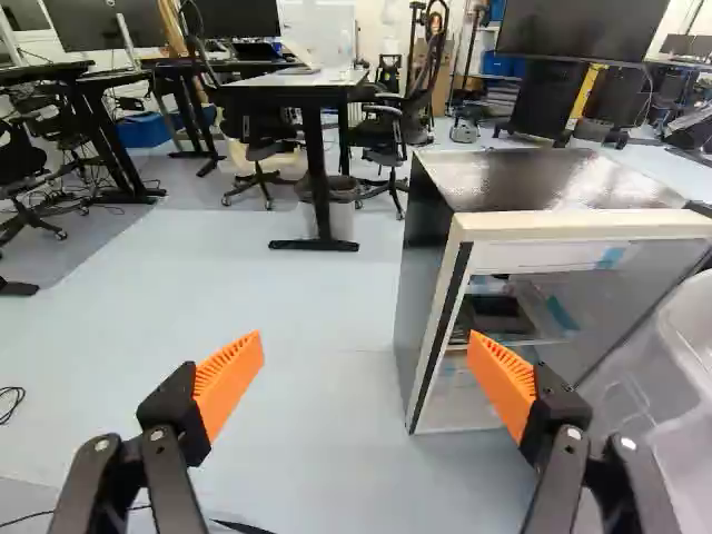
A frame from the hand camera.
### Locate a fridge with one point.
(545, 179)

